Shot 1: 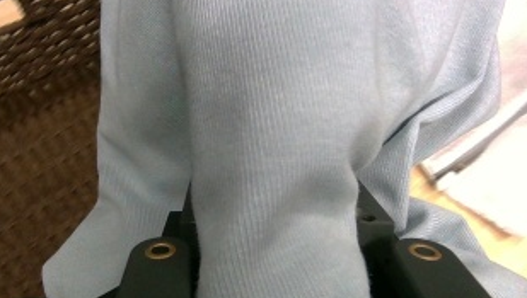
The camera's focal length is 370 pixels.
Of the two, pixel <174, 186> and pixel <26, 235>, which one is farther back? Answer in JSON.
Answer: {"result": "pixel <26, 235>"}
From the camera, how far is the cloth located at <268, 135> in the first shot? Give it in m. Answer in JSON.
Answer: {"result_m": 0.070}
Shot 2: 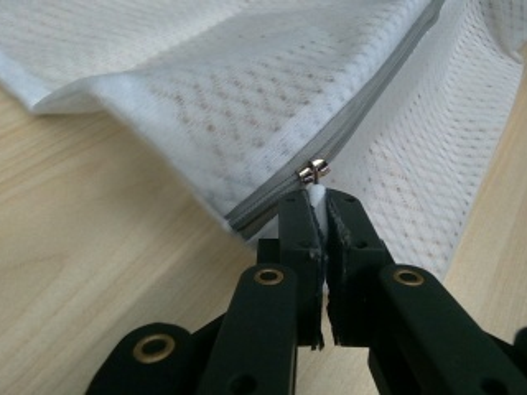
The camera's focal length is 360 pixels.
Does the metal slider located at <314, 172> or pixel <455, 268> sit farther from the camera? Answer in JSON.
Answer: {"result": "pixel <455, 268>"}
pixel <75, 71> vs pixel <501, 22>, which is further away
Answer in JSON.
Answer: {"result": "pixel <501, 22>"}
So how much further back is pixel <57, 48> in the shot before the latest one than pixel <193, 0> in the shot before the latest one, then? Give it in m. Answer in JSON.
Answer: {"result_m": 0.233}
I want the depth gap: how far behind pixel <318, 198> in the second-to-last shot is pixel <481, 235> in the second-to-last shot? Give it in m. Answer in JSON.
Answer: {"result_m": 0.247}
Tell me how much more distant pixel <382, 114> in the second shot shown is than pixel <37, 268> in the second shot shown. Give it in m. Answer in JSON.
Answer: {"result_m": 0.054}
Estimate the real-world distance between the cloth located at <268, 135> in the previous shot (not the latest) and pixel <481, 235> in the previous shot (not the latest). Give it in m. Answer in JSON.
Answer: {"result_m": 0.317}
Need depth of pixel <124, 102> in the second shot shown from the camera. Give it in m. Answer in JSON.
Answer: {"result_m": 0.114}
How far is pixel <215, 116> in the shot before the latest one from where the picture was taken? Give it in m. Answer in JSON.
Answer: {"result_m": 0.073}
